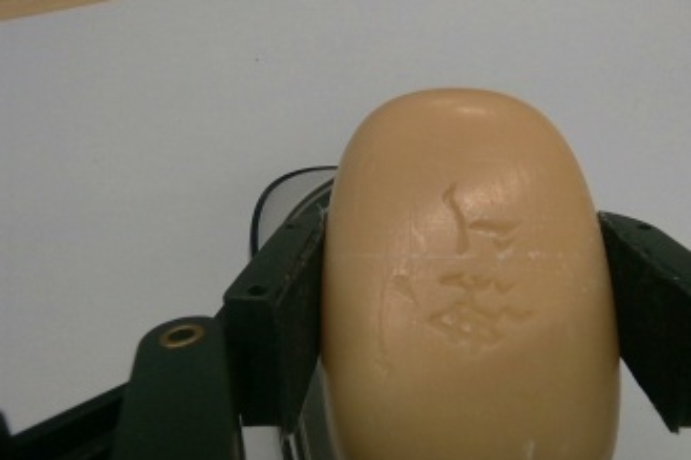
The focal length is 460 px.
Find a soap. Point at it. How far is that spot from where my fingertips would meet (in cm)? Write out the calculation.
Where the fingertips would meet: pixel (452, 249), depth ≈ 11.4 cm
Soap: pixel (471, 337), depth ≈ 7.4 cm
Ahead = object depth − fingertip depth = 7.4 − 11.4 = -4.0 cm
Right of the fingertips ≈ 0.0 cm
Down from the fingertips ≈ 1.2 cm
Straight-line distance = √(ahead² + right² + down²) = √((-4.0)² + 0.0² + 1.2²) = 4.2 cm
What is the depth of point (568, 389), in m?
0.073
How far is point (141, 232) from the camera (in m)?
0.205
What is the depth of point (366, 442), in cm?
7.3
